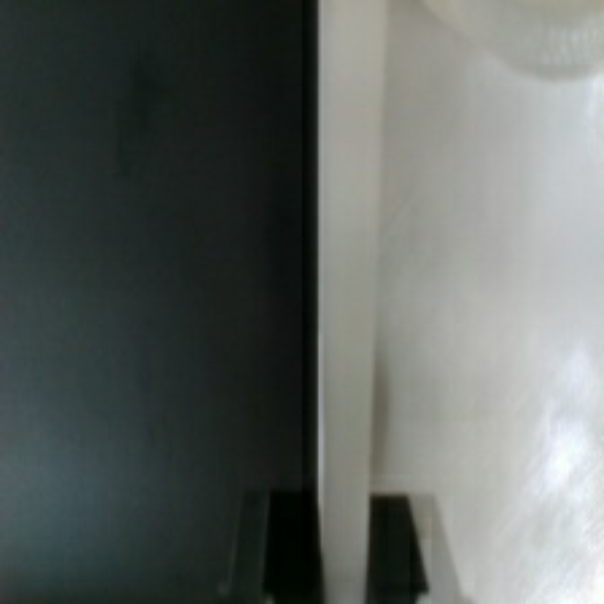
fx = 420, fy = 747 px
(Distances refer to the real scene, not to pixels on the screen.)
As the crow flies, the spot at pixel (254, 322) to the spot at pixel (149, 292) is 0.9 inches.
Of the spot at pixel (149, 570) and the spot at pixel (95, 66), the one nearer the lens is the spot at pixel (95, 66).
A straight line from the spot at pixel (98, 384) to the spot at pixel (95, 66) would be 1.5 inches long.
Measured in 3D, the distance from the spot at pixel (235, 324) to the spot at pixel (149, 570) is 1.8 inches.
